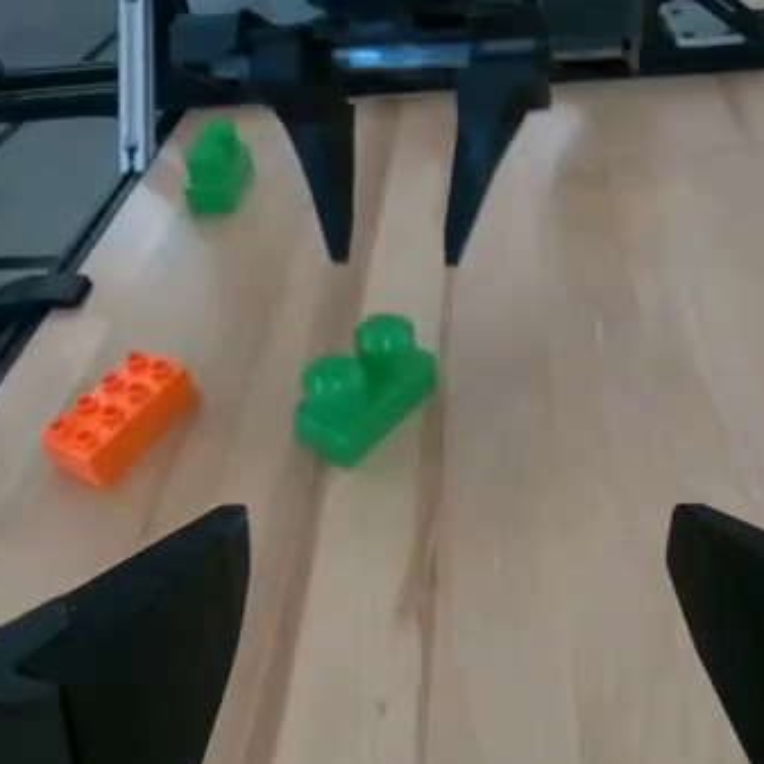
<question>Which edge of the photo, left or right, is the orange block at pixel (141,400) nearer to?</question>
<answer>left</answer>
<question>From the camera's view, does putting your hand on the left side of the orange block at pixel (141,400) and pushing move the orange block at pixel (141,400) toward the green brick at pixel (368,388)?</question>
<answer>yes</answer>
